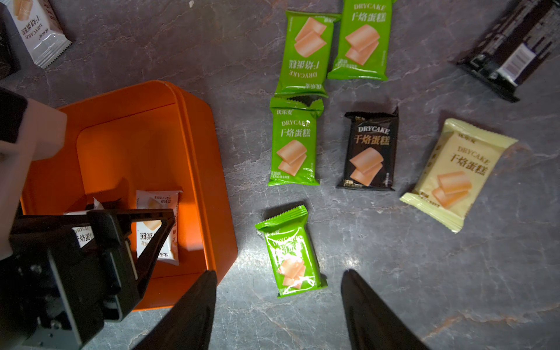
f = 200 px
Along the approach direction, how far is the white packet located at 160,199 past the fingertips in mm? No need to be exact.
Approximately 123 millimetres.
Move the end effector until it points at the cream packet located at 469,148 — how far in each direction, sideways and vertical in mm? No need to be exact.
Right 166 millimetres and up 28 millimetres.
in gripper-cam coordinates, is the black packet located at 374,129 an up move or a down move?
Up.
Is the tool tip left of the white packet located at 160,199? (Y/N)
N.
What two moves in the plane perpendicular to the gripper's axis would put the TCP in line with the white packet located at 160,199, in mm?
Left 134 millimetres and down 40 millimetres.
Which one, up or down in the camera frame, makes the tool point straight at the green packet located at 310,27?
Up.
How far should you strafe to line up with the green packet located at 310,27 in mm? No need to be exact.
Right 30 millimetres.
